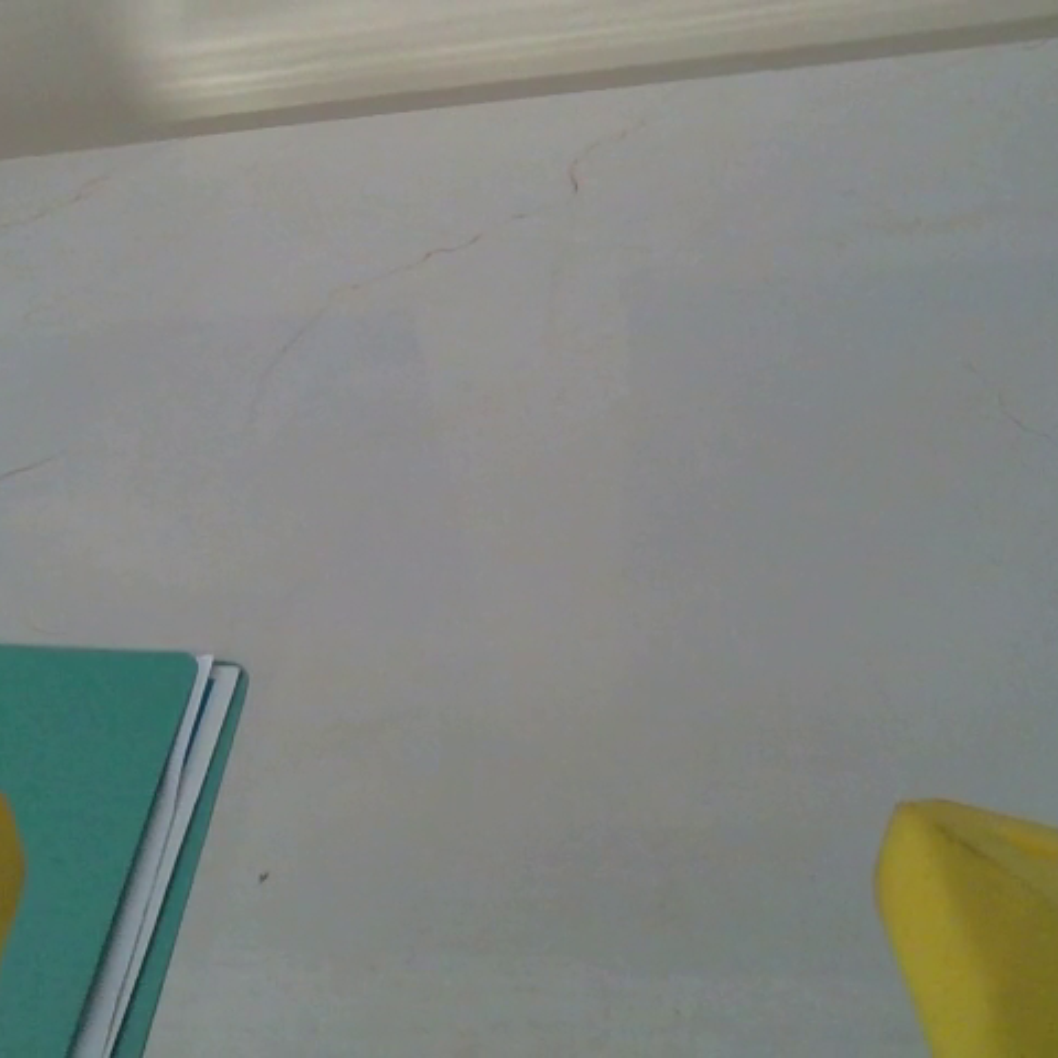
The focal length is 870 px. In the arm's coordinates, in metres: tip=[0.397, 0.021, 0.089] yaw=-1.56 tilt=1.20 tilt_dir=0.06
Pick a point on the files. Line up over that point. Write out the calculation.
Files: pixel (168, 849)
Going straight down, the gripper lands at: (503, 1007)
Gap right in the image ≈ -0.068 m
Gap up in the image ≈ 0.031 m
Image right, in the arm's axes = (cos(yaw), sin(yaw)) = (cos(-1.56), sin(-1.56)) = (0.011, -1.000)
Image up, in the arm's axes = (-sin(yaw), cos(yaw)) = (1.000, 0.011)
Move = gap right * image right + gap up * image up = -0.068 * (0.011, -1.000) + 0.031 * (1.000, 0.011) = (0.030, 0.068) m
Target = tip + move = (0.397, 0.021) + (0.030, 0.068) = (0.427, 0.089) m
Distance to move = sqrt(0.030^2 + 0.068^2) = 0.074 m
Lined up to begin with (within 0.02 m)? 0.074 >= 0.02, so no
